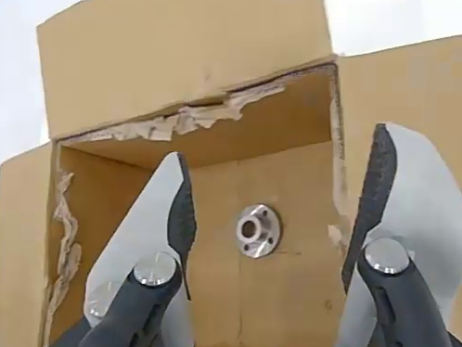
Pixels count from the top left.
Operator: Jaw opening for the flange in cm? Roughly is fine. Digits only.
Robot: 5
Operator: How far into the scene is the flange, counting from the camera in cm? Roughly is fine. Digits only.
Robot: 48
